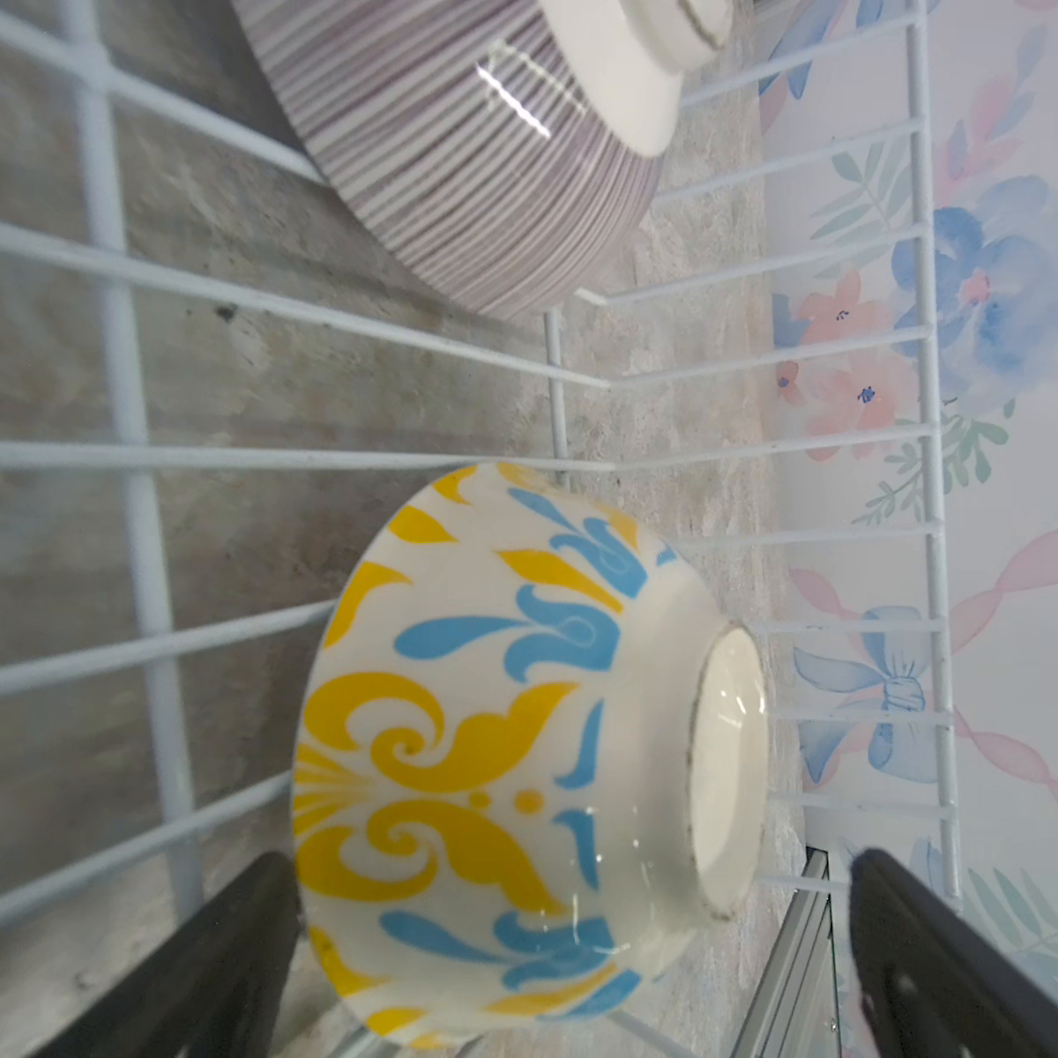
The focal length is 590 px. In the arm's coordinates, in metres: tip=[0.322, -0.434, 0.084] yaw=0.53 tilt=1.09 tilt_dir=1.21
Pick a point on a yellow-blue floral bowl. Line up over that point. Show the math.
Yellow-blue floral bowl: pixel (492, 733)
Spot straight below the gripper: (570, 886)
Offset right in the image ≈ -0.009 m
Offset up in the image ≈ 0.023 m
Image right, in the arm's axes = (cos(yaw), sin(yaw)) = (cos(0.53), sin(0.53)) = (0.863, 0.506)
Image up, in the arm's axes = (-sin(yaw), cos(yaw)) = (-0.506, 0.863)
Move = offset right × image right + offset up × image up = -0.009 × (0.863, 0.506) + 0.023 × (-0.506, 0.863) = (-0.019, 0.015) m
New position = tip + move = (0.322, -0.434) + (-0.019, 0.015) = (0.303, -0.419) m
Distance to move = √((-0.019)² + 0.015²) = 0.024 m
Lined up to begin with (within 0.02 m)? 0.024 ≥ 0.02, so no
